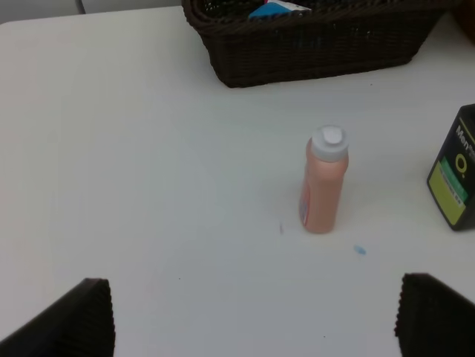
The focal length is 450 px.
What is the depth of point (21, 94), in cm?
57.2
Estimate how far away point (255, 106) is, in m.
0.541
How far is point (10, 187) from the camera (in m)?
0.475
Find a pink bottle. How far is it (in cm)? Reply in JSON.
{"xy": [324, 187], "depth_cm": 36.2}
